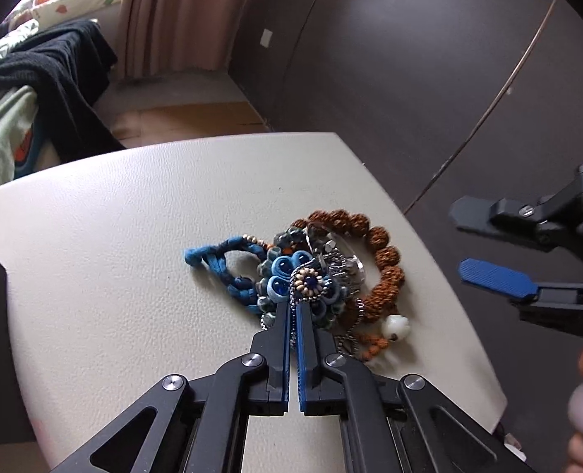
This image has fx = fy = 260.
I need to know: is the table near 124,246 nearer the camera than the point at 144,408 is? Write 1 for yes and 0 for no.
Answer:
0
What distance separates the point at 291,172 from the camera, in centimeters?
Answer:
Approximately 21.8 cm.
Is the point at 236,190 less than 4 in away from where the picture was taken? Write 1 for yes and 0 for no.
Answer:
0
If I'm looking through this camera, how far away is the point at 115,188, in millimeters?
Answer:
Estimated at 154 mm.
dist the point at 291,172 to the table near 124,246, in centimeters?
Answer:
Close to 14.7 cm.
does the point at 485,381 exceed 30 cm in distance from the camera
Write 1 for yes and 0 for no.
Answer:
0
